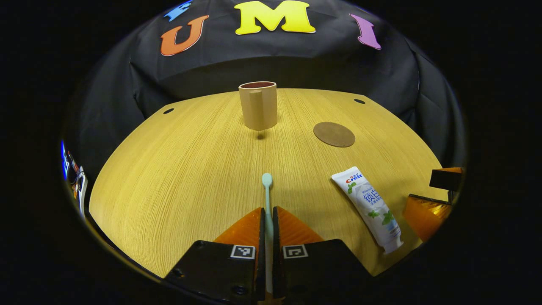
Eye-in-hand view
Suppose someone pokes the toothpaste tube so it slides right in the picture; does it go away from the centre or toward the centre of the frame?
Away from the centre
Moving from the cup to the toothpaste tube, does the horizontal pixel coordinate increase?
Yes
